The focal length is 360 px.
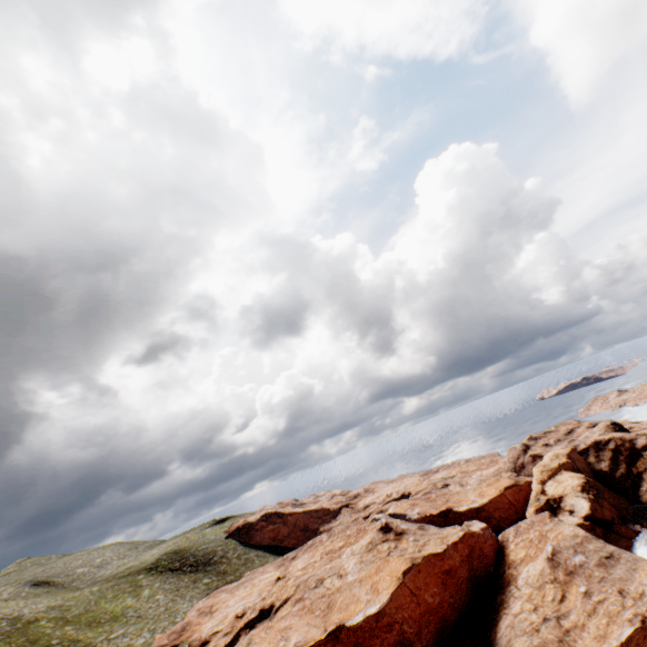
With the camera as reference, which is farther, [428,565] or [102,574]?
[102,574]

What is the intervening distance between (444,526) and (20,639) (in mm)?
66369

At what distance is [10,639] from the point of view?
54351 mm

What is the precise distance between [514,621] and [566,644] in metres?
6.52

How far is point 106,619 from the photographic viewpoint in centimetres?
5740

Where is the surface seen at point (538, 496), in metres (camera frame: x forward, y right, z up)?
(56.87, 35.03, -27.98)

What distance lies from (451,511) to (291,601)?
31.8 m

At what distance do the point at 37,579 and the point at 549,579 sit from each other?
103 meters

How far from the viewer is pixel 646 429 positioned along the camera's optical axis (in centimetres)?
7183

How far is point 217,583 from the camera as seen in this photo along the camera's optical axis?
64382 millimetres

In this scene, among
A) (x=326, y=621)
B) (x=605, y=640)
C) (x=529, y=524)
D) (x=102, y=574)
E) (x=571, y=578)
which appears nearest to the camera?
(x=605, y=640)

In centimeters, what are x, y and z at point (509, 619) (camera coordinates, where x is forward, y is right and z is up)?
(3700, 1952, -3081)

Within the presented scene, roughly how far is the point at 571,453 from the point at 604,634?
4398 centimetres

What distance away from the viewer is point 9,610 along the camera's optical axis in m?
62.8

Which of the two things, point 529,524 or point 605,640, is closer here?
point 605,640

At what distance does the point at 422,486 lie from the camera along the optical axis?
79.1 metres

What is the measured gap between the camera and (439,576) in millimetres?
42373

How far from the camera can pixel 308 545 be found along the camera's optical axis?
67655mm

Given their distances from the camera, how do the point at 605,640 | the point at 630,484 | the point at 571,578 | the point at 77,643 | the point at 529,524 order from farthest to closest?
the point at 630,484 > the point at 77,643 > the point at 529,524 > the point at 571,578 > the point at 605,640

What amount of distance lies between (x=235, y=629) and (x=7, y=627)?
39.5 meters

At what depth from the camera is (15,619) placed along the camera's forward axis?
59343mm

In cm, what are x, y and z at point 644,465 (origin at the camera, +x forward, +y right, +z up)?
(5706, 5307, -2338)

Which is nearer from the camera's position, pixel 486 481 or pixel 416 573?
pixel 416 573
